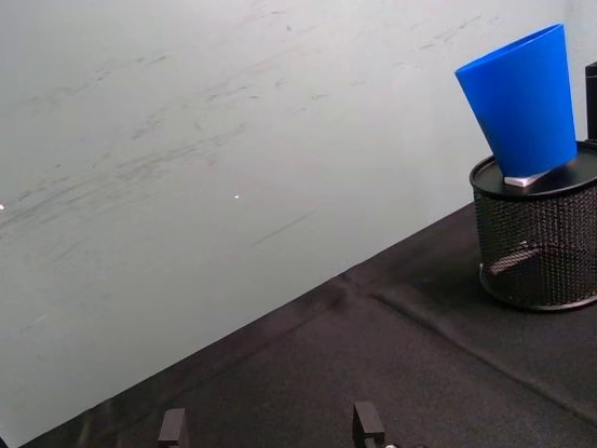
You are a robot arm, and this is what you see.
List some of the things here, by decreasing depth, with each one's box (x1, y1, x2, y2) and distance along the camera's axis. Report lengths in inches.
1. black mesh basket: [471, 142, 597, 310]; 11.3 in
2. blue plastic cup: [454, 24, 578, 178]; 10.2 in

